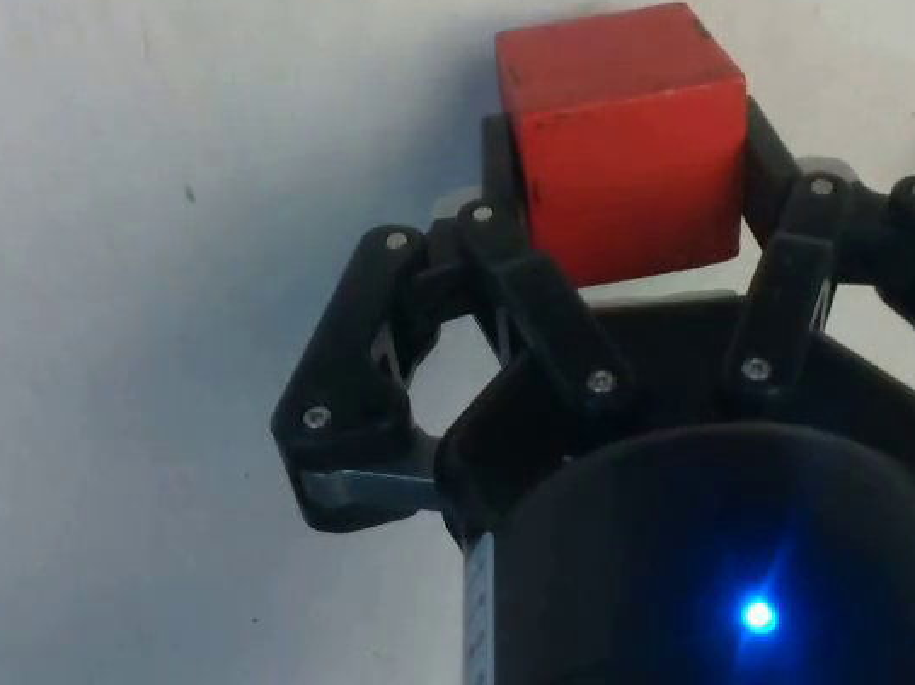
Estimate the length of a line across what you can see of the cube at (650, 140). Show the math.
True size ≈ 4.6 cm
Edges: (520, 162), (747, 124)
Size in pixels = sqrt((747 - 520)^2 + (162 - 124)^2) = 230 px
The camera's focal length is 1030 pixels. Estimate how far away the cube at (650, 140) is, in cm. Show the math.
Depth = focal length * true size / size in pixels = 1030 * 4.6 / 230 = 20.6 cm
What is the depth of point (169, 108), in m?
0.278
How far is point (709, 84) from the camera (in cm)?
20.3
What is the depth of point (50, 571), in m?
0.359
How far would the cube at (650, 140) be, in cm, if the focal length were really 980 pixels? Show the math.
Depth = focal length * true size / size in pixels = 980 * 4.6 / 230 = 19.6 cm
